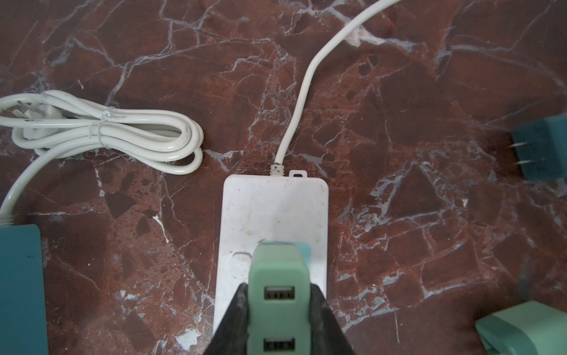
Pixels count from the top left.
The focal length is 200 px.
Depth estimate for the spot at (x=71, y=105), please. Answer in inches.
7.0
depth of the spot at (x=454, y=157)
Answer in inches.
6.5
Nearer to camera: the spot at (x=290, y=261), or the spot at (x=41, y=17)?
spot at (x=290, y=261)
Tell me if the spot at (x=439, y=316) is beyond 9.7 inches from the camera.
Nope
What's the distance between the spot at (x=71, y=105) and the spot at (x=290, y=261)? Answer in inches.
9.1
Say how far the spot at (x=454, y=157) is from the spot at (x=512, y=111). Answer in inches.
2.3
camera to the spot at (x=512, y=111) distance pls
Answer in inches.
6.5
